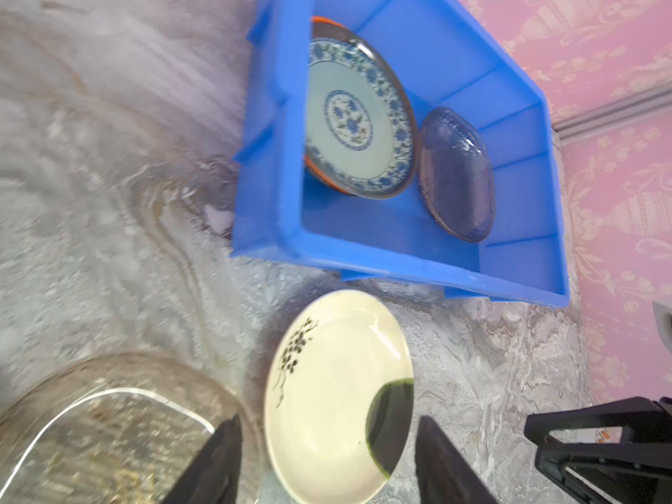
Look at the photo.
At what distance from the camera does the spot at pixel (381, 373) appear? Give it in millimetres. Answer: Approximately 313 millimetres.
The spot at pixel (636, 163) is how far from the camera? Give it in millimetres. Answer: I'd say 690 millimetres.
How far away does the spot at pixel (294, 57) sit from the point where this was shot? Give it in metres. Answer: Approximately 0.175 metres.
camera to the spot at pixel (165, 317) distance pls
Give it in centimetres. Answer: 21.0 centimetres from the camera.
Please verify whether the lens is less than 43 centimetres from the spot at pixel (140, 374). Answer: yep
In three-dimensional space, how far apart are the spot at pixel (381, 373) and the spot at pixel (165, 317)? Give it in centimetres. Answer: Around 19.0 centimetres, point to point.
